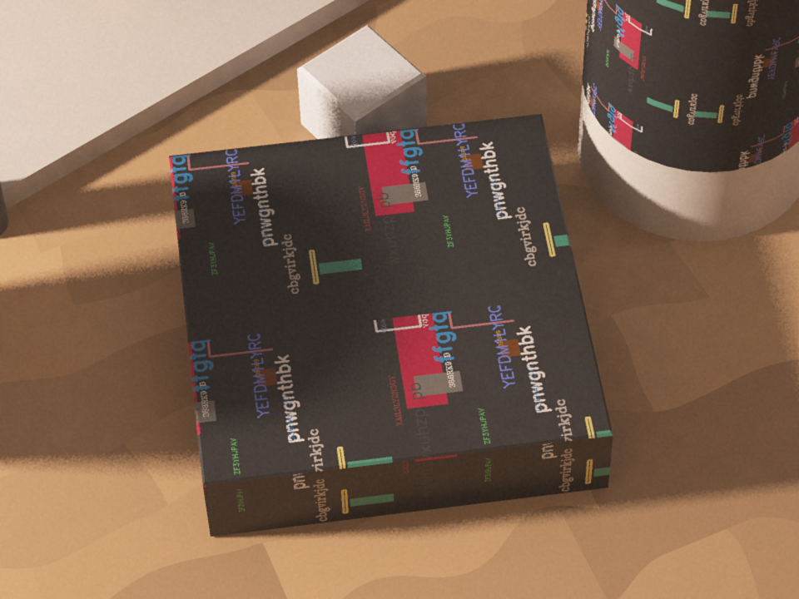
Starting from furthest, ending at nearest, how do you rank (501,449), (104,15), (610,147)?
(104,15) → (610,147) → (501,449)

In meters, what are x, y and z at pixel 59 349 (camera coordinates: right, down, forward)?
(-0.122, 0.018, 0.891)

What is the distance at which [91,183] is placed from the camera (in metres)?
0.936

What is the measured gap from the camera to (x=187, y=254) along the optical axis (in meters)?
0.872

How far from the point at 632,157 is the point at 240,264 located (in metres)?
0.146

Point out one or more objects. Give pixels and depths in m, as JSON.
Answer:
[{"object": "cube", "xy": [361, 89], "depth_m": 0.917}]

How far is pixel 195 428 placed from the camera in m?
0.869

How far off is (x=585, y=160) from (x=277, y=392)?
16.5 centimetres

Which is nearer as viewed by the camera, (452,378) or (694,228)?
(452,378)

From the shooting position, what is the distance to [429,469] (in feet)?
2.712

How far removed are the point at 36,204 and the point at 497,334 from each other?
0.635 ft

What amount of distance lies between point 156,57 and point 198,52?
0.054 feet

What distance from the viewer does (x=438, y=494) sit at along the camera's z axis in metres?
0.840

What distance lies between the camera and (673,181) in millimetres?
890

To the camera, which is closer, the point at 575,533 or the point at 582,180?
the point at 575,533

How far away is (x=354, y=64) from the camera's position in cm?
92.4

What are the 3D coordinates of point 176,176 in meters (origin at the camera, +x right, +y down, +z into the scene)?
(-0.080, -0.044, 0.893)

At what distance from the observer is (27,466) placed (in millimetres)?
861
